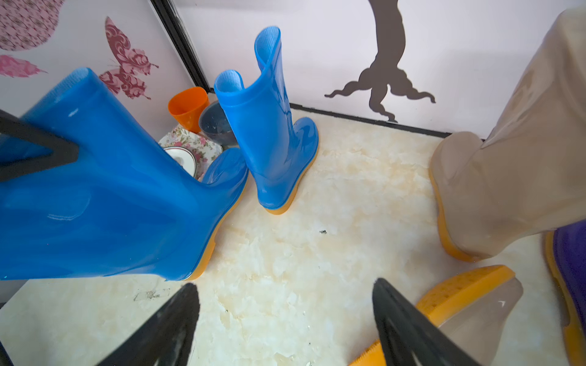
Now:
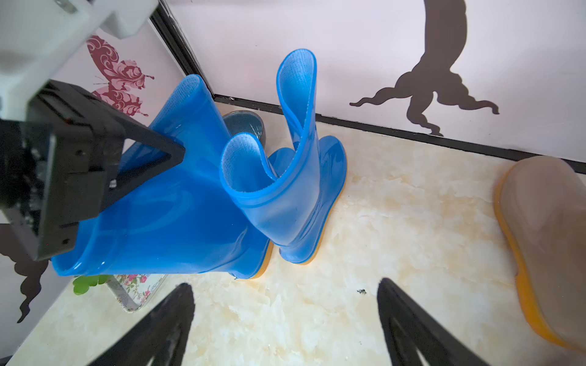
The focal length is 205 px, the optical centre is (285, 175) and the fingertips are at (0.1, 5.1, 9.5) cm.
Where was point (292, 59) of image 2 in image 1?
[265, 33]
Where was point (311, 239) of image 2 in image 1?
[283, 188]
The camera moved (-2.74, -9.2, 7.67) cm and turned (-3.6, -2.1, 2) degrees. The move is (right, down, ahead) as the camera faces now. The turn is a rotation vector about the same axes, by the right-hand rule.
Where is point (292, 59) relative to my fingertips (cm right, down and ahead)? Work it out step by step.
Same point in image 1: (265, 33)
Lens distortion: small, but non-square pixels can throw off triangulation
Depth ~ 16.6 cm
Right of the camera ~ 0.6 cm
Down from the camera ~ -8.8 cm
Offset = (right, down, depth) - fingertips = (0.6, -8.8, 16.6) - (0.1, 5.1, 9.5) = (0.5, -13.9, 7.1) cm
Would closing now pinch that exact spot? no
